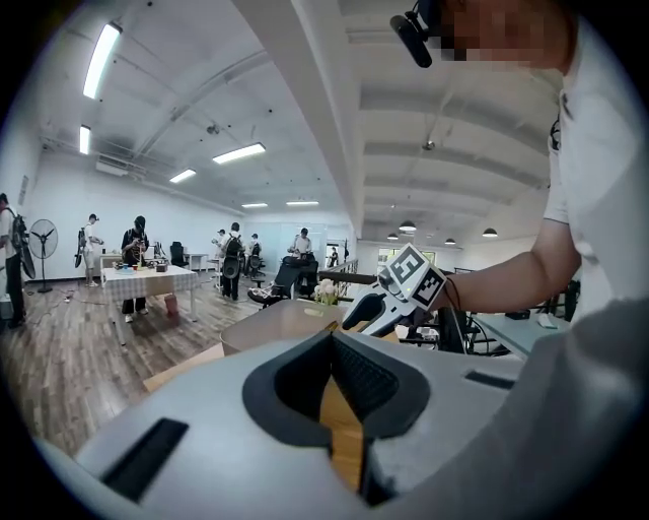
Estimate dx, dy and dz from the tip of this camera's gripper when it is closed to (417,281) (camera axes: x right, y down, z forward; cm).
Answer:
(12.2, -1.8, 8.9)

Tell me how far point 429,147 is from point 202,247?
7.061 m

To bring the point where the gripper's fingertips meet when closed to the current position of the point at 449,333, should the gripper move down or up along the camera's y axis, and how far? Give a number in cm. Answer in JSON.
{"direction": "down", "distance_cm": 48.9}

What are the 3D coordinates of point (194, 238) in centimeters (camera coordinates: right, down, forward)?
(-479.9, -69.1, 452.2)

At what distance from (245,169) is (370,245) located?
4.910 m

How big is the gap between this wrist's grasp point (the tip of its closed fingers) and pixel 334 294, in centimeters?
71.6

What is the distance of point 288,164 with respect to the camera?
383.1 centimetres

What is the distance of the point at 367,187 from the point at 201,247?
633.3 centimetres

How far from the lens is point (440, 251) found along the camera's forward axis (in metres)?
5.196

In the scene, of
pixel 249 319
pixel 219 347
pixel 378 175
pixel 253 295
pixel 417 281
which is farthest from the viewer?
pixel 378 175

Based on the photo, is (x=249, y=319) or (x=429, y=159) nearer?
(x=249, y=319)

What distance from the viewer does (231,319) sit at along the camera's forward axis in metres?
2.105

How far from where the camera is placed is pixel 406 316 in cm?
21.8

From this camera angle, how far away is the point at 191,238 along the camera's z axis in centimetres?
441.5

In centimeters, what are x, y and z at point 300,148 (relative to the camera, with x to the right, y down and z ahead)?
(-61.3, -258.1, 317.4)

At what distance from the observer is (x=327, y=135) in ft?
3.489

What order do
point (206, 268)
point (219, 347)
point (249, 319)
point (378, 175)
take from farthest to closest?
point (206, 268) > point (378, 175) > point (219, 347) > point (249, 319)

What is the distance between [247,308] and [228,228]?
15.449ft

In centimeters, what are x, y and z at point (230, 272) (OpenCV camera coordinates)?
(-207.2, 33.6, 299.3)

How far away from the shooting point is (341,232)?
209.43 inches

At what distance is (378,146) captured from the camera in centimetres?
299.0

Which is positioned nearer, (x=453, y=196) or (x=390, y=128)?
(x=390, y=128)

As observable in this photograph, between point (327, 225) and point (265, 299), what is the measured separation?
151.40 inches

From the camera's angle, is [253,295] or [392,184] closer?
[253,295]

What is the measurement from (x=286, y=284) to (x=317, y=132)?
2062 millimetres

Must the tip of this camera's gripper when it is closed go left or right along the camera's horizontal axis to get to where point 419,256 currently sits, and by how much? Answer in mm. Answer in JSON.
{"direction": "right", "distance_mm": 136}

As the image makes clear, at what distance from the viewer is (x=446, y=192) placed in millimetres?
3870
